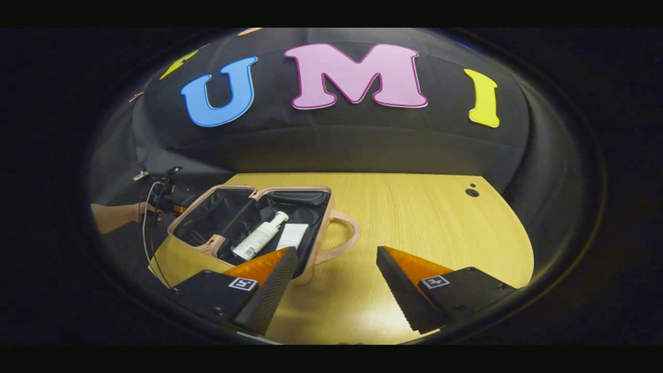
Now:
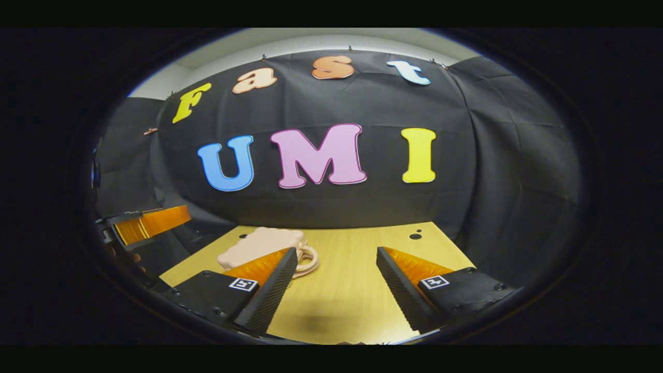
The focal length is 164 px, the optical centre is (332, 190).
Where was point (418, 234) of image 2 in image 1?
[475, 190]
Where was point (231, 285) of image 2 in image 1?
on the gripper
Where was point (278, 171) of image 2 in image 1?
[293, 87]
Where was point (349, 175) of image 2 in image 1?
[404, 97]
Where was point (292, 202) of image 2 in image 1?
[313, 130]
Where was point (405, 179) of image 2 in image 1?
[471, 117]
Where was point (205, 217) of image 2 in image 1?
[194, 169]
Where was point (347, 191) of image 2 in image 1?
[399, 118]
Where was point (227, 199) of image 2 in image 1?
[217, 138]
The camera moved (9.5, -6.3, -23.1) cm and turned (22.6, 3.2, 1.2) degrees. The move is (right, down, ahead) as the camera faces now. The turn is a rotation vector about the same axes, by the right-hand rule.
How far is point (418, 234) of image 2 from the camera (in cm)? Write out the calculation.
Match in image 1: (475, 190)
Lens distortion: too large to triangulate
Depth: about 66.2 cm
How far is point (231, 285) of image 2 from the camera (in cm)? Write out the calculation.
Match in image 1: it moves with the camera, so can't triangulate
Depth: about 6.4 cm
